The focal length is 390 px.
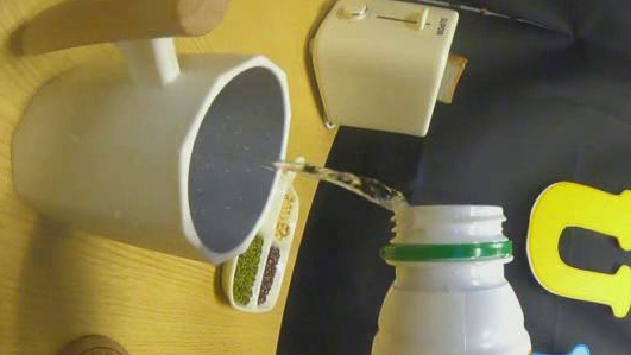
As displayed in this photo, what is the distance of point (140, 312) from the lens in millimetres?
227

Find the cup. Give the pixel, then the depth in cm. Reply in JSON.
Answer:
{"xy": [149, 151], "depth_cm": 10.4}

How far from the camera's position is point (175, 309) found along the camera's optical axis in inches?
10.77

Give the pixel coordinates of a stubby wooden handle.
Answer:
(125, 11)

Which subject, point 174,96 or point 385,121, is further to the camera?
point 385,121

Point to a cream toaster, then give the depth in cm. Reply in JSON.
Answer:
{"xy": [386, 62], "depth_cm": 40.9}

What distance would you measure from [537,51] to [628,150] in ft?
1.090

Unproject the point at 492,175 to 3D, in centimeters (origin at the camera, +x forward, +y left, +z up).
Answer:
(69.2, -33.2, 1.4)

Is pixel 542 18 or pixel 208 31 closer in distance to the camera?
pixel 208 31

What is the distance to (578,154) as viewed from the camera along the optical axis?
2.204 feet

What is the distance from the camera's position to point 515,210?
0.662m

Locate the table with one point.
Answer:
(48, 306)

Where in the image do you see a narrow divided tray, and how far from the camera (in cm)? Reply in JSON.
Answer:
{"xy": [262, 258], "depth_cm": 40.5}

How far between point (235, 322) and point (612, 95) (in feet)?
2.948

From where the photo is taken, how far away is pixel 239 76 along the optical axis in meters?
0.126

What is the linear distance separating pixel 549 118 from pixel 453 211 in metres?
0.768

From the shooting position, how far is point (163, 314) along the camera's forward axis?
10.04 inches

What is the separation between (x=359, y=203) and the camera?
722mm

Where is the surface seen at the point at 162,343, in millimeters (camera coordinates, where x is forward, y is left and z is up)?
(249, 123, -124)

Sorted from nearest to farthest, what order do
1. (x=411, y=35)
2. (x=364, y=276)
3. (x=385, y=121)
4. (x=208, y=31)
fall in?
(x=208, y=31) < (x=411, y=35) < (x=385, y=121) < (x=364, y=276)

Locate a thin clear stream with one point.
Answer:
(339, 181)

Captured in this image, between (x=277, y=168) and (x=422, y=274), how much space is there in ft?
0.309

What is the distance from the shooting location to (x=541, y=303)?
0.588 meters
